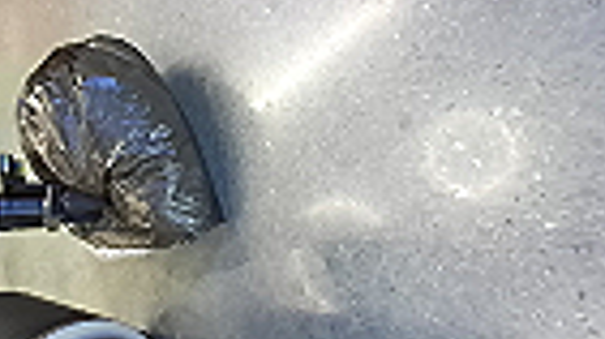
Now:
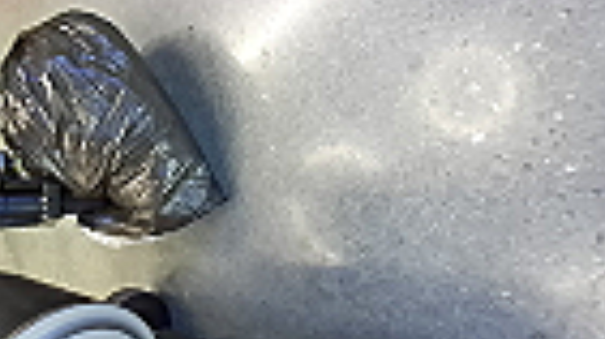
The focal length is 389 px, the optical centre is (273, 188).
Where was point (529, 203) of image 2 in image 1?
[513, 257]
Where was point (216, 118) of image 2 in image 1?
[221, 161]
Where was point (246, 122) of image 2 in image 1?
[249, 167]
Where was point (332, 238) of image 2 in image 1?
[324, 284]
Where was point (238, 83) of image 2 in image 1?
[242, 131]
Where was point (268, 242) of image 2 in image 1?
[263, 285]
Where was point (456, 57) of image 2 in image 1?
[443, 118]
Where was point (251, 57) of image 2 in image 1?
[256, 109]
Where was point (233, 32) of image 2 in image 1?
[242, 85]
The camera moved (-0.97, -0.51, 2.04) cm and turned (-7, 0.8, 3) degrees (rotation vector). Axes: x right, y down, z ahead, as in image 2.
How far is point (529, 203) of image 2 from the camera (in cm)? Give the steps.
In image 1: (513, 257)
Lens distortion: small
Corrected for the turn = (513, 257) rotated by (7, -0.8, -3) degrees = (505, 196)
Parallax in x = 505 − 529 = -24 px
Pixels from centre = 505 − 273 = 232 px
Depth = (focal length × move right − pixels from centre × move ahead) ÷ parallax = (389 × (-0.97) − 232 × 2.04) ÷ (-24) = (-377.33 − 473.28) ÷ (-24) = -850.61 ÷ (-24) = 35.4 cm
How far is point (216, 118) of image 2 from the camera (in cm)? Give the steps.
In image 1: (221, 161)
Lens distortion: small
Corrected for the turn = (221, 161) rotated by (7, -0.8, -3) degrees = (212, 115)
Parallax in x = 212 − 216 = -4 px, too small to triangulate
Estimated depth ≈ 55.7 cm
